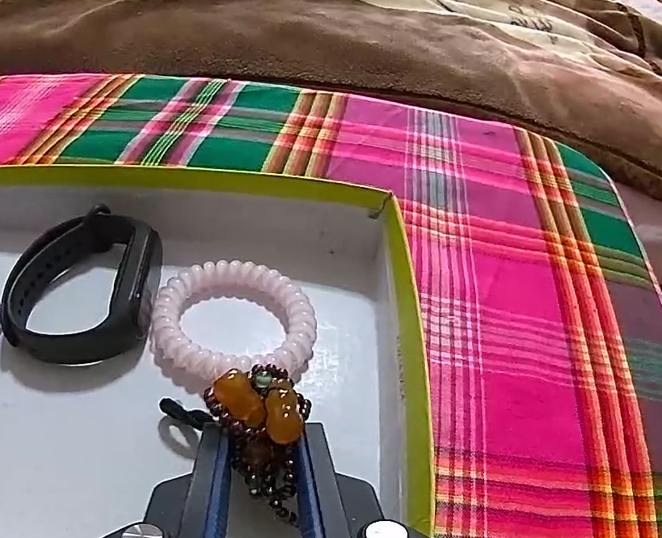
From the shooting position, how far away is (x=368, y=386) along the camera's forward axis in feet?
0.512

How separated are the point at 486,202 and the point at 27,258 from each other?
209 mm

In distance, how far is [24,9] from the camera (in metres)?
0.606

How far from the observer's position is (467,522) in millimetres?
126

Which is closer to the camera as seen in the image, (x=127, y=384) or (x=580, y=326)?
(x=127, y=384)

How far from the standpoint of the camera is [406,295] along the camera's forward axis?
149 millimetres

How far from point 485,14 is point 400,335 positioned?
0.890 m

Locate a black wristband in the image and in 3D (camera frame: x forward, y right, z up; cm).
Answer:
[145, 290], at (15.5, -6.0, -0.7)

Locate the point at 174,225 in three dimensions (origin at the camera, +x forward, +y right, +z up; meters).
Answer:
(0.184, -0.059, 0.017)

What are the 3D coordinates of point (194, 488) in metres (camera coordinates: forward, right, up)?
(0.088, -0.026, -0.043)

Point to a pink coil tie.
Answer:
(303,315)

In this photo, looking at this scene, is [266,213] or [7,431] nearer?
[7,431]

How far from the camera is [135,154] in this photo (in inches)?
9.52

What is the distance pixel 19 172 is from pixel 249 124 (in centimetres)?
13.4

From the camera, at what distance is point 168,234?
18.6cm

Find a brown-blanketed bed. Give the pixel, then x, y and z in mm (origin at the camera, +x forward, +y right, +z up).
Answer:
[343, 15], at (675, 30, 376)

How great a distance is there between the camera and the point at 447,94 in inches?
22.68

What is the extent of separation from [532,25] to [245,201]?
922mm

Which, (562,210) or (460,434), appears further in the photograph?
(562,210)

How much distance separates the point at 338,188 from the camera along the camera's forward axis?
18.1 cm
